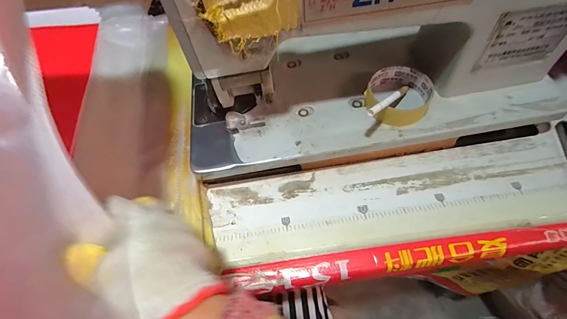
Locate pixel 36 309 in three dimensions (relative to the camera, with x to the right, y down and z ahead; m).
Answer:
(-0.177, 0.107, 0.208)

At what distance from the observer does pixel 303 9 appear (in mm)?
267

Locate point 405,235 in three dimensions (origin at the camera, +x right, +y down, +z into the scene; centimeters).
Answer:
(14.6, 9.1, 34.7)

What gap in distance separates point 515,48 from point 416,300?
0.918 meters

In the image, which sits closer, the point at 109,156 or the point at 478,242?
the point at 478,242

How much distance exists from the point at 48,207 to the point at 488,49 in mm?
454

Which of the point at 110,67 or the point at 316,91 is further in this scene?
the point at 110,67

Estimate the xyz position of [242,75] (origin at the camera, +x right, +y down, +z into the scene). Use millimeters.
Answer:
(-48, -98, 336)

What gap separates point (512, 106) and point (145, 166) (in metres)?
0.492

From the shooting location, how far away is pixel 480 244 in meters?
0.339

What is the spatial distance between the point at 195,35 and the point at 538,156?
18.23 inches

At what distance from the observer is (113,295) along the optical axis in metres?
0.187

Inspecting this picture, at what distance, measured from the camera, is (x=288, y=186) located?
0.398m

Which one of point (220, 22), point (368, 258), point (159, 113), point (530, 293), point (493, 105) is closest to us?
point (220, 22)

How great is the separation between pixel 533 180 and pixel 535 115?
0.084 m

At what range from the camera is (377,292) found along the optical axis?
3.254 ft

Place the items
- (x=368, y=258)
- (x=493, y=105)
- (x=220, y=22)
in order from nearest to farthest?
(x=220, y=22) → (x=368, y=258) → (x=493, y=105)

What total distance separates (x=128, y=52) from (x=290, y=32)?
0.348 m

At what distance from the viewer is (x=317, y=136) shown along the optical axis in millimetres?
376

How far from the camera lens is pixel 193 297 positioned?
189mm

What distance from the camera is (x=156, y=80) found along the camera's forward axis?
486 millimetres

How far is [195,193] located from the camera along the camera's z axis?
0.377 metres
